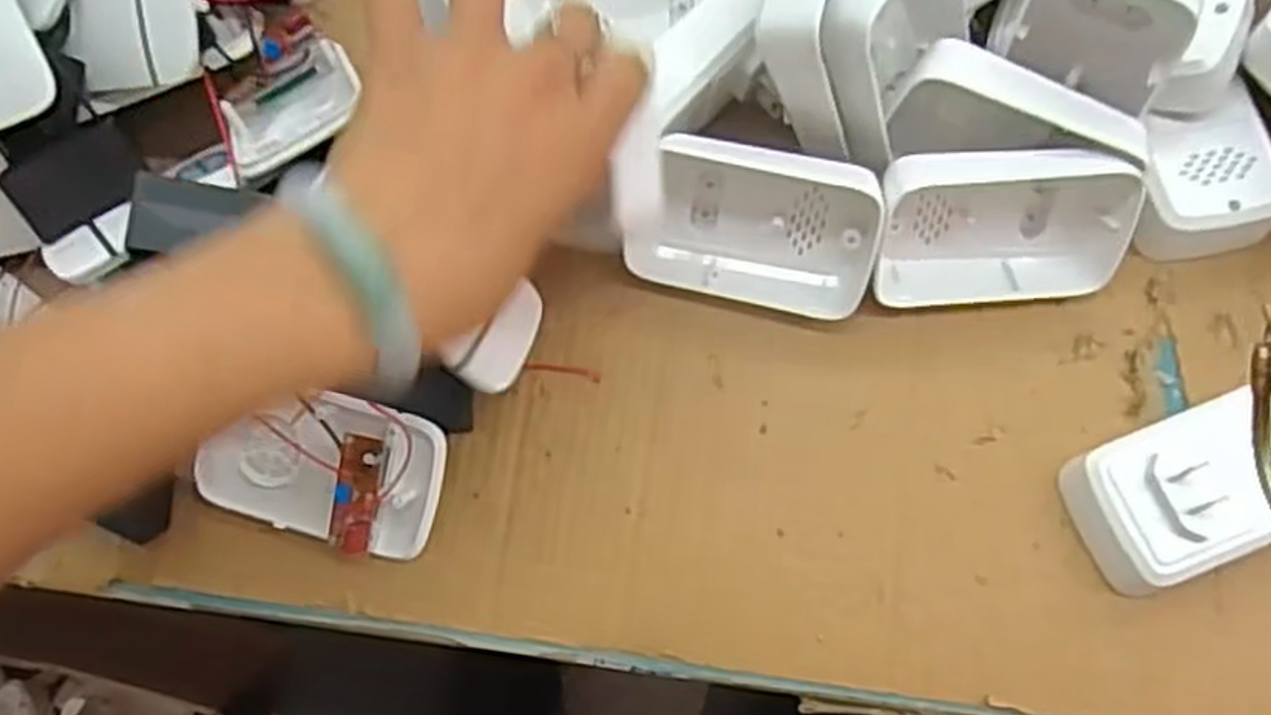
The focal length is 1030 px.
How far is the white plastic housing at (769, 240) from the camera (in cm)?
40.7
